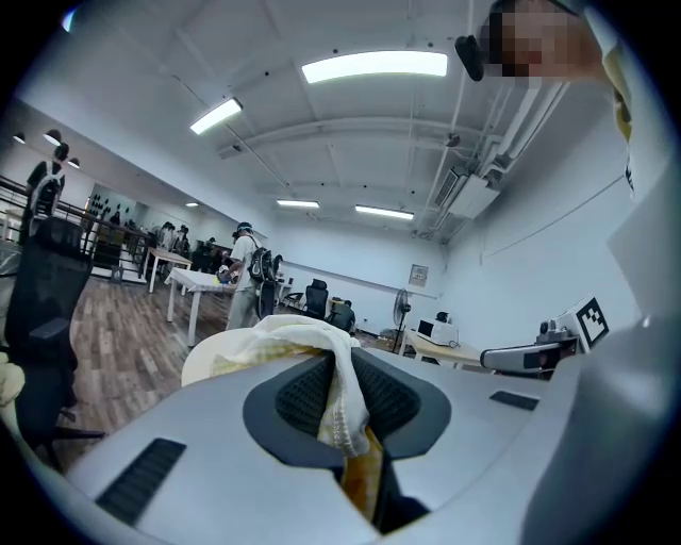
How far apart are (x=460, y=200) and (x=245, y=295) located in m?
3.820

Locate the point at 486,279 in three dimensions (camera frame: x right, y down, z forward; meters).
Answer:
(2.702, 0.169, 2.372)

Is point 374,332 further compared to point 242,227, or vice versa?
point 374,332

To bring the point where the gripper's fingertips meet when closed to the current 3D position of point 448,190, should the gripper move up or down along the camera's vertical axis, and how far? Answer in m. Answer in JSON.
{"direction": "up", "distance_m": 1.503}

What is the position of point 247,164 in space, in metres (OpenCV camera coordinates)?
(-2.871, -3.277, 4.046)

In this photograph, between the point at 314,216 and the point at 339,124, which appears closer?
the point at 339,124

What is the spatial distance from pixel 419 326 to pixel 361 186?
373.4 cm

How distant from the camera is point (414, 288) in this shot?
5.088 metres

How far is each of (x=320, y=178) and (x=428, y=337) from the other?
4594 millimetres

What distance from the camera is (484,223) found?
106.21 inches

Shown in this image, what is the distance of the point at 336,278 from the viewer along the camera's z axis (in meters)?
6.039

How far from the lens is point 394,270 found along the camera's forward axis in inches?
212.58

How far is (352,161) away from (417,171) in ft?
4.908

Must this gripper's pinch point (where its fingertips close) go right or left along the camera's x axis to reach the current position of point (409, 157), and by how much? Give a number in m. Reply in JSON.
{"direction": "right", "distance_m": 1.353}

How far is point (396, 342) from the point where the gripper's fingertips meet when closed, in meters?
4.306

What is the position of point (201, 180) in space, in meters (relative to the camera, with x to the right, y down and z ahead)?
(-3.921, -2.547, 3.357)

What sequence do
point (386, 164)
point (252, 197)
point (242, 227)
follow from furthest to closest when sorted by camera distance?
point (252, 197) → point (386, 164) → point (242, 227)

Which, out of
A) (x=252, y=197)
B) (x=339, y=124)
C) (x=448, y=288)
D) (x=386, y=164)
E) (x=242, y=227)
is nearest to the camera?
(x=242, y=227)

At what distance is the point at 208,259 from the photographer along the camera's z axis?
12.415 ft

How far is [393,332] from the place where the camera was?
15.762 ft

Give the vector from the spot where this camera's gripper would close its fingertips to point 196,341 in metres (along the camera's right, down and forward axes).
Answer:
(-2.048, 0.953, 1.610)

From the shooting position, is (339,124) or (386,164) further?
(386,164)

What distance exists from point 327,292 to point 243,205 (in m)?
4.463

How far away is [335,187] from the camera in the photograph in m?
4.496

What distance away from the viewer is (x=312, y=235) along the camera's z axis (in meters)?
6.490

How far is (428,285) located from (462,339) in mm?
2497

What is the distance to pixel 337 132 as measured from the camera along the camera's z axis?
2573 mm
